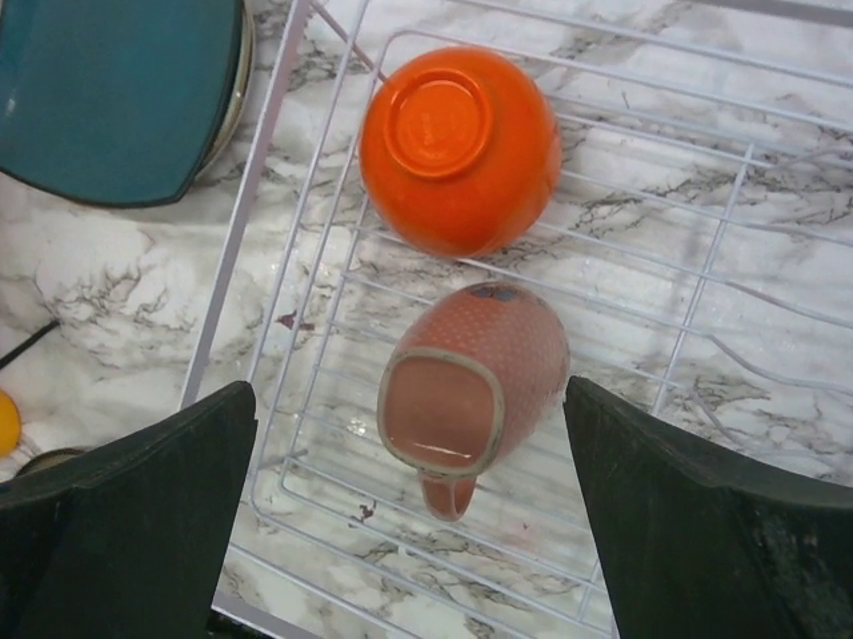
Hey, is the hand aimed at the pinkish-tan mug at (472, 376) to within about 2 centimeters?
no
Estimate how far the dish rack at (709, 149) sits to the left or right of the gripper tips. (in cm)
15.3 right
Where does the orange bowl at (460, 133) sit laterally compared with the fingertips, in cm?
2.1 right
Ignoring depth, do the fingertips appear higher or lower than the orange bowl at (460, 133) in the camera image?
lower
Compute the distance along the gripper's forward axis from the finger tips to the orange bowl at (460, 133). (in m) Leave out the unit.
0.138
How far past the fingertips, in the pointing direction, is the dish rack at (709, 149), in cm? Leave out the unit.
16.1
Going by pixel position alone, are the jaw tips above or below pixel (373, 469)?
above
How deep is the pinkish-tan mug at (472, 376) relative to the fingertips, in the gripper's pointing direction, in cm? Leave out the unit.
2.7
